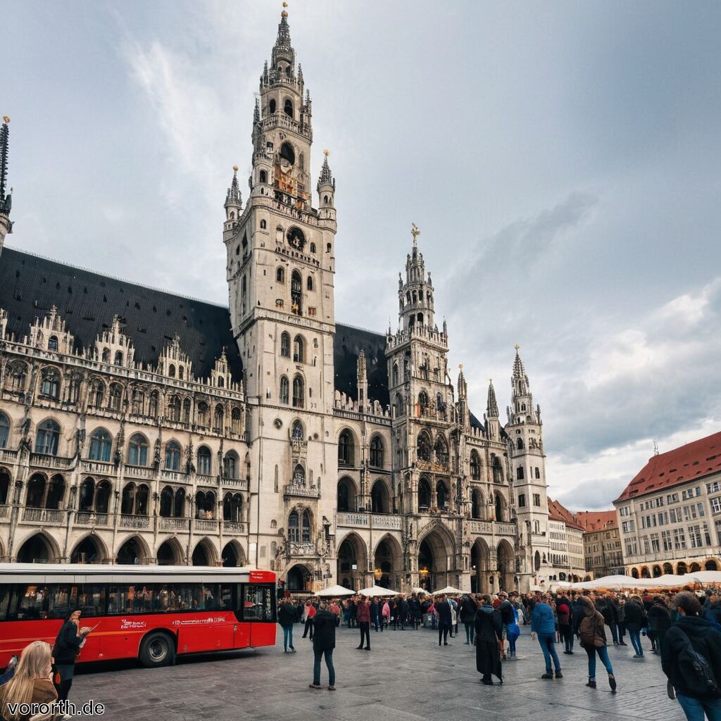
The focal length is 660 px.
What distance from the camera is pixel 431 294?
64.8 m

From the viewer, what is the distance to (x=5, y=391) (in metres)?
39.3

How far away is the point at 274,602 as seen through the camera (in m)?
22.5

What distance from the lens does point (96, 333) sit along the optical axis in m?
46.7

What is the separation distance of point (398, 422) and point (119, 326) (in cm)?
2503

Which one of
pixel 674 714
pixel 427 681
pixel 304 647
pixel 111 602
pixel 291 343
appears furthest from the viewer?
pixel 291 343

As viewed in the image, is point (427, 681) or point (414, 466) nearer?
point (427, 681)

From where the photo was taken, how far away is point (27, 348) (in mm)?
40875

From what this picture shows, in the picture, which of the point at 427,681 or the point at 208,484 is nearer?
the point at 427,681

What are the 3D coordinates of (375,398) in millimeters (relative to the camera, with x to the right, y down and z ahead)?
(1425, 3613, 61812)

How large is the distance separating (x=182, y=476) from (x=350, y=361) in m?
23.4

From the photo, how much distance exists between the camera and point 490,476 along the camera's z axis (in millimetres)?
64625

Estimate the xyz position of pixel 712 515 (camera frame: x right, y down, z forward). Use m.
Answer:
(38.38, 16.94, 71.62)

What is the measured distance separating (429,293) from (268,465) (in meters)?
25.2

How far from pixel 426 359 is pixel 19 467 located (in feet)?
116

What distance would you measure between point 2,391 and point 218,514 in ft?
51.8

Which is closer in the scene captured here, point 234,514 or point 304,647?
point 304,647

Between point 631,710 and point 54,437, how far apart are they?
123ft

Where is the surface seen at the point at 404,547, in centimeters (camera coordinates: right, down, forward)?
(363, 1543, 5419)

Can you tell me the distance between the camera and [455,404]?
207 feet

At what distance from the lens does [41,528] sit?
1478 inches

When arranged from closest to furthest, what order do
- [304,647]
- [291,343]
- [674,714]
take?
[674,714] < [304,647] < [291,343]

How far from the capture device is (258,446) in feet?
162
